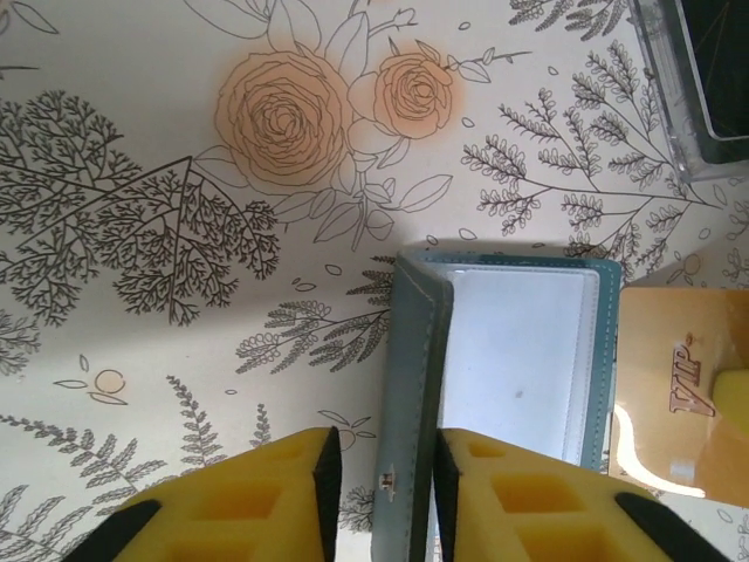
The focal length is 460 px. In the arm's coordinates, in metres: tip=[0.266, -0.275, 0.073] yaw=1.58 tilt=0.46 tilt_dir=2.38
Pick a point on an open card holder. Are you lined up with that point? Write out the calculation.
Open card holder: pixel (515, 351)
Spot straight below the gripper: (327, 367)
Offset right in the picture ≈ 0.070 m
Offset up in the picture ≈ -0.002 m
Picture right, in the arm's axes = (cos(yaw), sin(yaw)) = (cos(1.58), sin(1.58)) = (-0.009, 1.000)
Picture up, in the arm's axes = (-sin(yaw), cos(yaw)) = (-1.000, -0.009)
Move = offset right × picture right + offset up × picture up = 0.070 × (-0.009, 1.000) + (-0.002) × (-1.000, -0.009) = (0.001, 0.070) m
Goal = tip + move = (0.266, -0.275) + (0.001, 0.070) = (0.267, -0.205) m
Length of the move = √(0.001² + 0.070²) = 0.070 m
Lined up (within 0.02 m)? 0.070 ≥ 0.02, so no
